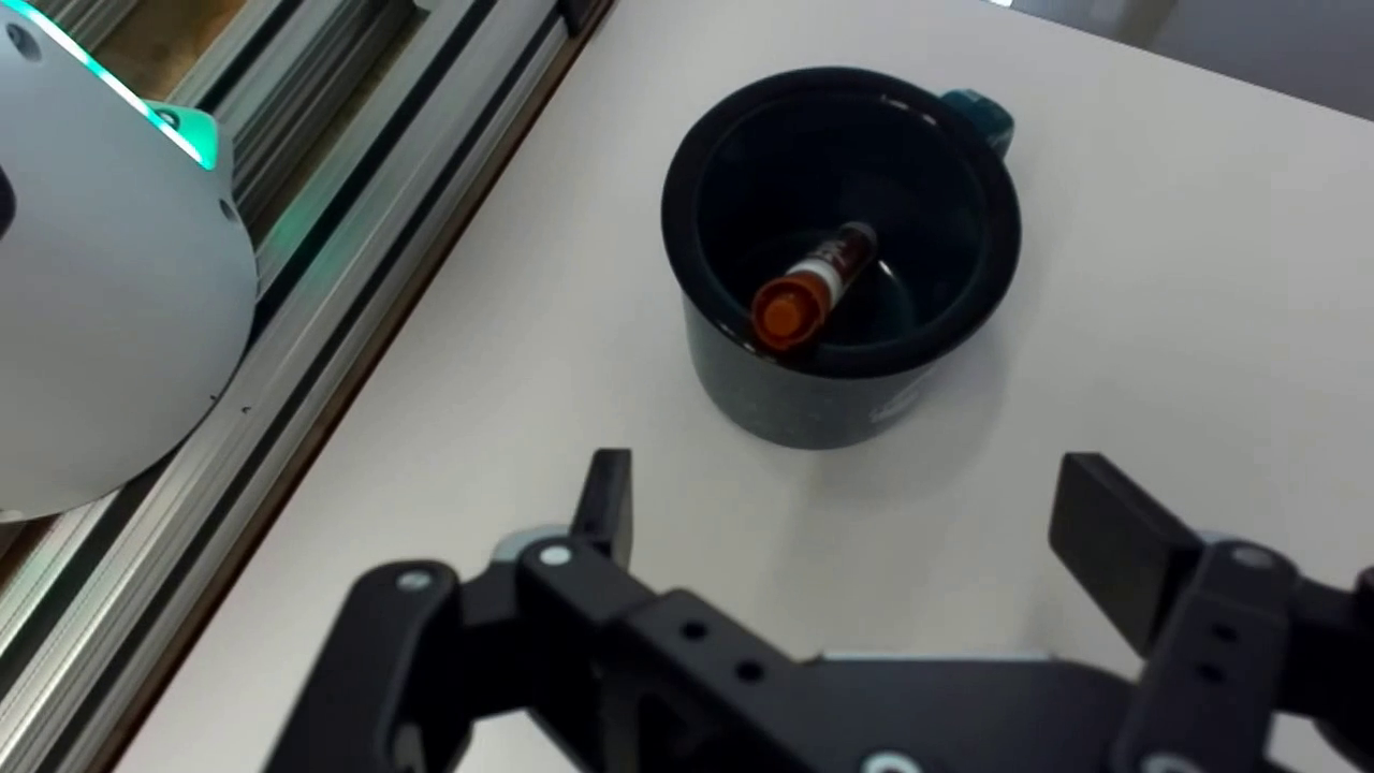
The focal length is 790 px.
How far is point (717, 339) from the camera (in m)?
0.227
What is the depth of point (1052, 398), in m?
0.299
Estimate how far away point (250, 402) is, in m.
0.273
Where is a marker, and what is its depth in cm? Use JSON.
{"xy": [794, 302], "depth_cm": 20.0}
